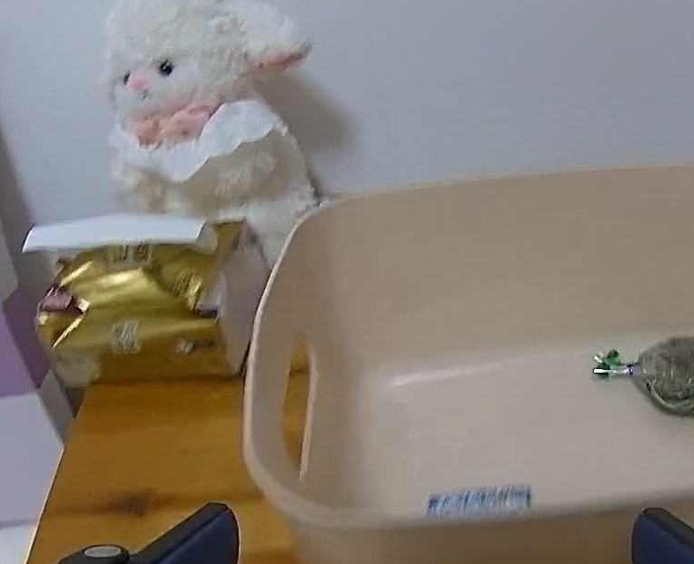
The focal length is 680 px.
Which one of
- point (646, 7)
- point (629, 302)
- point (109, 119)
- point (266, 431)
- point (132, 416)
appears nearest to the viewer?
point (266, 431)

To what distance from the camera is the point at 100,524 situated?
347 mm

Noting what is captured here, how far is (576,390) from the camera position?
14.32 inches

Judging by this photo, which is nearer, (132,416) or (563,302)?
(563,302)

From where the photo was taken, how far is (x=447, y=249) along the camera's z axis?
360mm

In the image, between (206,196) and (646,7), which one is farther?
(646,7)

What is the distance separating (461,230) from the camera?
354 mm

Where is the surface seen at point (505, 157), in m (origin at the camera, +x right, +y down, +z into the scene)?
(0.145, -0.118, 0.617)

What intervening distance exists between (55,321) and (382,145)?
327 mm

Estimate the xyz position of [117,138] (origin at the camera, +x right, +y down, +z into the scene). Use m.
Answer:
(-0.176, -0.111, 0.493)

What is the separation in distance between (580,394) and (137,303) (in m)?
0.279

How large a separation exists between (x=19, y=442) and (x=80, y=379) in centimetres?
25.1

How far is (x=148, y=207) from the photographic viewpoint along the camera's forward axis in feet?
1.623

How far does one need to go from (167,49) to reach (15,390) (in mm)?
357

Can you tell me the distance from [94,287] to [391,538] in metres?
0.323

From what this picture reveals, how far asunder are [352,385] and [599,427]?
139 millimetres

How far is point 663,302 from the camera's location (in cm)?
37.0

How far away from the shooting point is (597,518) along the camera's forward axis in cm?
16.8

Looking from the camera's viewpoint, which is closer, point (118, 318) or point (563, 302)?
point (563, 302)

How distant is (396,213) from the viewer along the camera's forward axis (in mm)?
349

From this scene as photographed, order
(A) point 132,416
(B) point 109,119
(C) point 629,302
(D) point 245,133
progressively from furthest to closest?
(B) point 109,119 → (D) point 245,133 → (A) point 132,416 → (C) point 629,302

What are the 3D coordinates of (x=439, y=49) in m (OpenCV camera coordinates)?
(0.075, -0.202, 0.564)

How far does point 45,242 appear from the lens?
417mm
